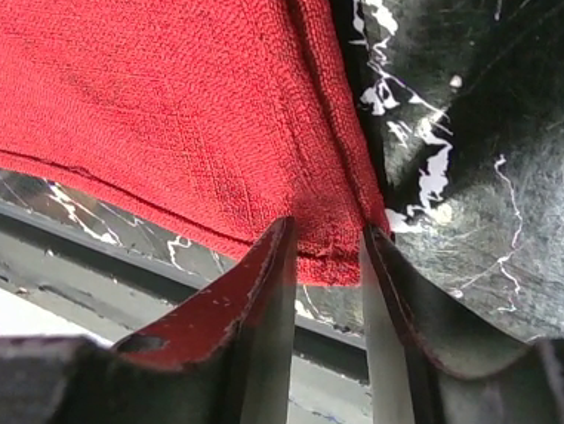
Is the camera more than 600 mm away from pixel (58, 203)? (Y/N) N.
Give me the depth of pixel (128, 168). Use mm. 183 mm.
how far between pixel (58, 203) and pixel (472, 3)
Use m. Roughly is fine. 0.22 m.
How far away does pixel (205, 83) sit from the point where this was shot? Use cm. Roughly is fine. 13 cm.
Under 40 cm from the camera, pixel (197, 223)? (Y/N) Y.
